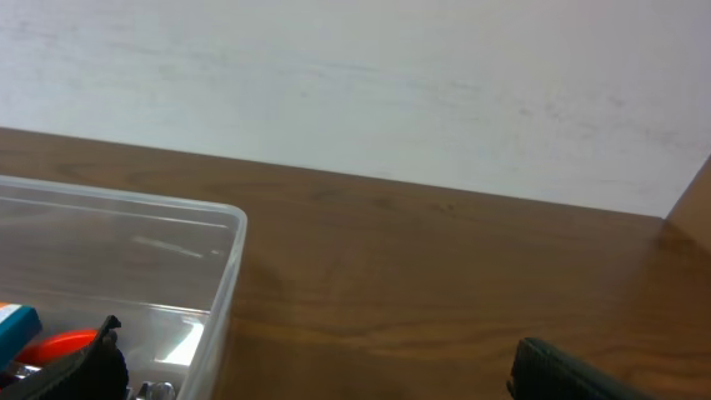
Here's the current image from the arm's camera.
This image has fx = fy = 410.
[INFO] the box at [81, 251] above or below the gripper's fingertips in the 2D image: Above
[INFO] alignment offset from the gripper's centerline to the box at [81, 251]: Left by 181 mm, then down by 78 mm
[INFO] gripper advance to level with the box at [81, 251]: 200 mm
